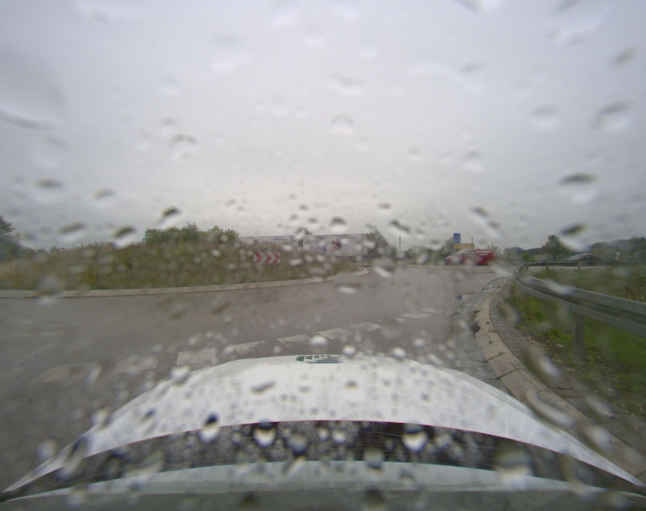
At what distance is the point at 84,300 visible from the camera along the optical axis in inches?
353

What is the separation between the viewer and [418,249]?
1839 inches

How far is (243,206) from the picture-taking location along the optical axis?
44.2ft

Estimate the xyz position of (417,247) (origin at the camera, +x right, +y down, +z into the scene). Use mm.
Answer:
(15234, -1256, 46614)

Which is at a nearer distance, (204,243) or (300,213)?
(300,213)

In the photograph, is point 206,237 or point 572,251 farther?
point 572,251

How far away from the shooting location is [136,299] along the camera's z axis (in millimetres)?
9555

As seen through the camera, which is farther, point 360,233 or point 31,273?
point 360,233

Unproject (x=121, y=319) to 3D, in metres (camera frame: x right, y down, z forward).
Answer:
(-4.44, 1.38, 6.23)

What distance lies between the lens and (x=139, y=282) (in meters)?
11.7

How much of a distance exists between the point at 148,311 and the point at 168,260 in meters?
8.30

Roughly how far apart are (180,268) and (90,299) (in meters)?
4.63

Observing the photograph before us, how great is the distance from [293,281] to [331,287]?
199 cm

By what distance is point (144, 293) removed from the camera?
9688 millimetres

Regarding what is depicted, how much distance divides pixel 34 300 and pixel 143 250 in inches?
272

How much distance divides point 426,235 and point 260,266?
17.2 metres

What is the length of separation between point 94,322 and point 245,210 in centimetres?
809

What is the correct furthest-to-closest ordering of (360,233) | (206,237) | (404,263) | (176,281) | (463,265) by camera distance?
(404,263), (360,233), (463,265), (206,237), (176,281)

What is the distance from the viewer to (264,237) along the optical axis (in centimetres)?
3637

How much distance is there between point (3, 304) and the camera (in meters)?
7.97

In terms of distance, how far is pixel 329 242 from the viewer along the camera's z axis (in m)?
33.5

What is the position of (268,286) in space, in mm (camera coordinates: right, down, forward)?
(-2248, 1244, 11598)

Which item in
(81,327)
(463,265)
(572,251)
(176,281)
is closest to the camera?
(81,327)
